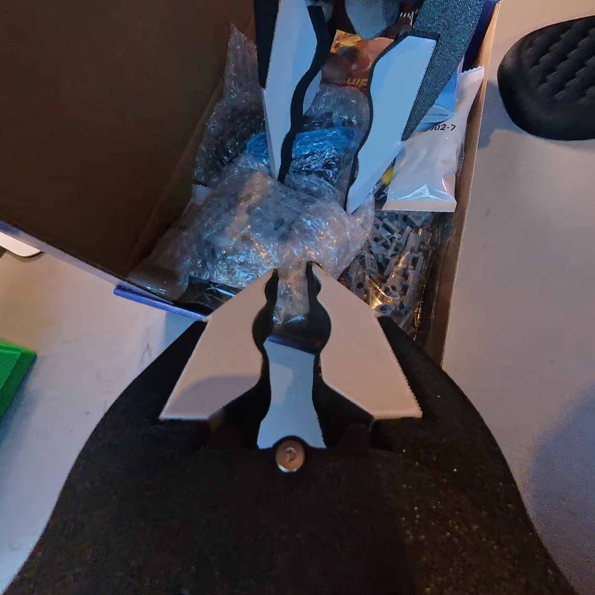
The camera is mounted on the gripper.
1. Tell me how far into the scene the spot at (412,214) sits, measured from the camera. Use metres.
0.181 metres.
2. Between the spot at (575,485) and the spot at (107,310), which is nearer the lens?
The spot at (575,485).
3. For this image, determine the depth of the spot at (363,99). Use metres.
0.187 metres.
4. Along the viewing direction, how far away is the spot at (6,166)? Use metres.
0.106 metres.
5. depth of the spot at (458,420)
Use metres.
0.063 metres.
